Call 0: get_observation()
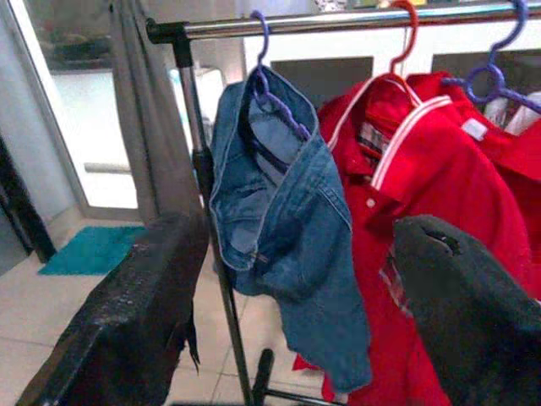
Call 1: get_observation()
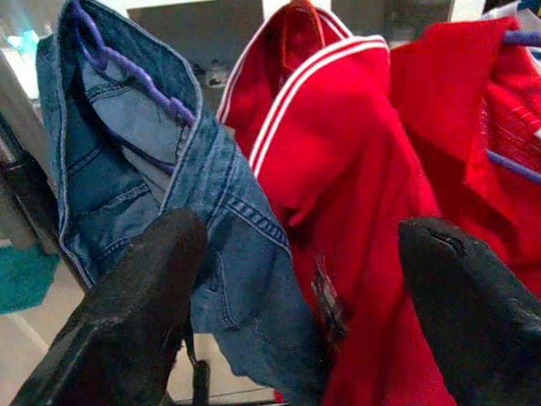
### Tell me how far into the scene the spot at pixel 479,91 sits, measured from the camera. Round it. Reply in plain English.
The spot at pixel 479,91 lies at roughly 9 inches from the camera.

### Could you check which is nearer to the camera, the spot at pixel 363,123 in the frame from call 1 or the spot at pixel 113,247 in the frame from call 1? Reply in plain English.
Of the spot at pixel 363,123 in the frame from call 1 and the spot at pixel 113,247 in the frame from call 1, nearest the camera position is the spot at pixel 363,123 in the frame from call 1.

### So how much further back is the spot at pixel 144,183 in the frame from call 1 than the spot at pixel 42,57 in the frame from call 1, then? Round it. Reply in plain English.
The difference in camera distance, the spot at pixel 144,183 in the frame from call 1 minus the spot at pixel 42,57 in the frame from call 1, is 3 inches.

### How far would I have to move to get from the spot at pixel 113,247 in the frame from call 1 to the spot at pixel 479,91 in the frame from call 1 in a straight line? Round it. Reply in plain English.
Between the spot at pixel 113,247 in the frame from call 1 and the spot at pixel 479,91 in the frame from call 1, the distance is 13 inches.

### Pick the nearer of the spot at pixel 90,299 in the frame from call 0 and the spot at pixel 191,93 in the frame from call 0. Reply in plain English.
Of the spot at pixel 90,299 in the frame from call 0 and the spot at pixel 191,93 in the frame from call 0, the camera is closer to the spot at pixel 90,299 in the frame from call 0.

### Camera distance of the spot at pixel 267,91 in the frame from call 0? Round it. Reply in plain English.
Relative to the camera, the spot at pixel 267,91 in the frame from call 0 sits at a depth of 17 inches.

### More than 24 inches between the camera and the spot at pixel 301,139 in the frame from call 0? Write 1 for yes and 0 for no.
0

